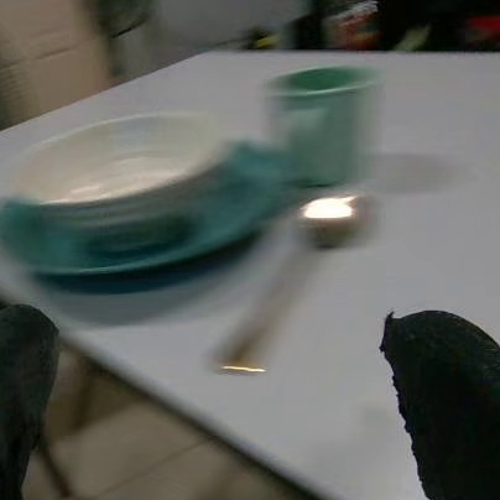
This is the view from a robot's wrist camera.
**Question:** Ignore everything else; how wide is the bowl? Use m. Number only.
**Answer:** 0.137

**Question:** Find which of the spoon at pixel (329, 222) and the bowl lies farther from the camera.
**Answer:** bowl

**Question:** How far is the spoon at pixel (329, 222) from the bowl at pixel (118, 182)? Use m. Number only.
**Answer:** 0.158

